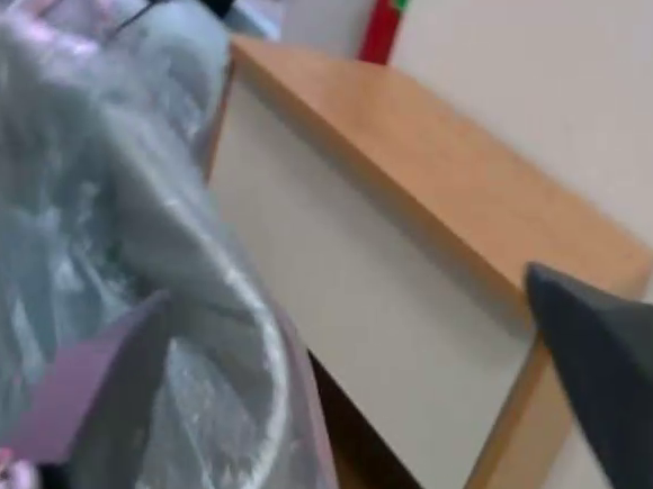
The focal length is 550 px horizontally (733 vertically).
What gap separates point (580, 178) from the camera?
0.694 metres

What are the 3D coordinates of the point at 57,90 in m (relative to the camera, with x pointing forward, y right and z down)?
(0.268, -0.134, -0.058)

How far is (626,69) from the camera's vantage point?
2.137 ft

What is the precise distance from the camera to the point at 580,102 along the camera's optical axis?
68.8 cm

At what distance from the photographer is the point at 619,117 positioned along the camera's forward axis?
0.661m

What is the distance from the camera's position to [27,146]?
0.917 feet

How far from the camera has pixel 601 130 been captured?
26.58 inches

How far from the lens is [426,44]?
81.9cm

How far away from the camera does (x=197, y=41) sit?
1.406 meters

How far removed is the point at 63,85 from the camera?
0.878 feet
